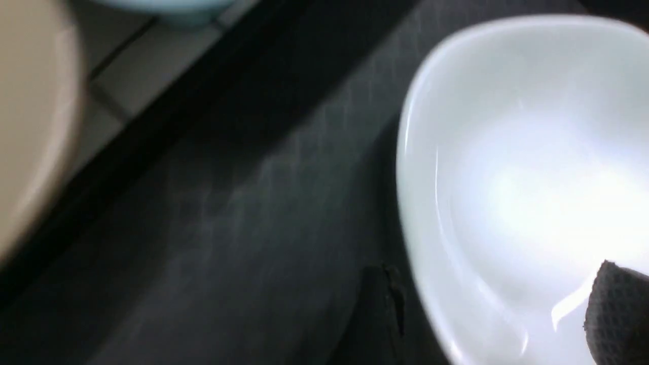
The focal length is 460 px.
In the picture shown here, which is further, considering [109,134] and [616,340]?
[109,134]

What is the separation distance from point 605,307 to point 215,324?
0.113 m

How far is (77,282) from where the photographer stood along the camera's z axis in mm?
145

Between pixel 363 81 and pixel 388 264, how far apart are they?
2.82 inches

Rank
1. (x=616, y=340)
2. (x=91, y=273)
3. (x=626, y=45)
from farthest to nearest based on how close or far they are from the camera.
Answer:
(x=626, y=45), (x=91, y=273), (x=616, y=340)

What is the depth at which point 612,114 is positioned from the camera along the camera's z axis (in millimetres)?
184

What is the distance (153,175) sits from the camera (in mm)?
155

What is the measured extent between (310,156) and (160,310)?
2.88 inches

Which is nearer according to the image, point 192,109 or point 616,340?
point 616,340

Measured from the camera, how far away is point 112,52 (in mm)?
158

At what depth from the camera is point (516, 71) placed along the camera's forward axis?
0.174 metres

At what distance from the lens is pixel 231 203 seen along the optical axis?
6.30 inches

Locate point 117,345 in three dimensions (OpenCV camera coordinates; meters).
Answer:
(-0.065, 0.049, 0.144)

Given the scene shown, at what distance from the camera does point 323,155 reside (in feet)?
0.560

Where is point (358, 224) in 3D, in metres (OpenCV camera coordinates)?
(0.012, 0.013, 0.169)

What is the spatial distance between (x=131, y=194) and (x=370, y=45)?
106mm

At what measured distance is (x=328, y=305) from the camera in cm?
16.1

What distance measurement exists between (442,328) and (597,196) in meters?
0.099

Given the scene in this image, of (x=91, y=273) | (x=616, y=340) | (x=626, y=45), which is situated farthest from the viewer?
(x=626, y=45)

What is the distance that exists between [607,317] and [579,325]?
0.057 m

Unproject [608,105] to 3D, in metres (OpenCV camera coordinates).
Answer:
(0.112, -0.033, 0.183)

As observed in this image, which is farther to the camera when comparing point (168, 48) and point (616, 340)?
point (168, 48)

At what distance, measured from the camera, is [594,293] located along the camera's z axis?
0.385 feet
